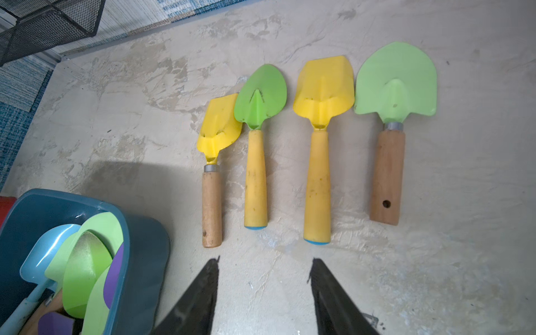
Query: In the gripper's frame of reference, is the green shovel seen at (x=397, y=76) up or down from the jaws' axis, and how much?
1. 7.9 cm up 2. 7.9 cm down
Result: 1. 7.9 cm up
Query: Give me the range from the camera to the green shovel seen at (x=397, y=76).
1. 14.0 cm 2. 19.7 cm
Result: 2. 19.7 cm
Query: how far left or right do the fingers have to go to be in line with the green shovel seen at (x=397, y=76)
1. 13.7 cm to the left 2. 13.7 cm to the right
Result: 2. 13.7 cm to the right
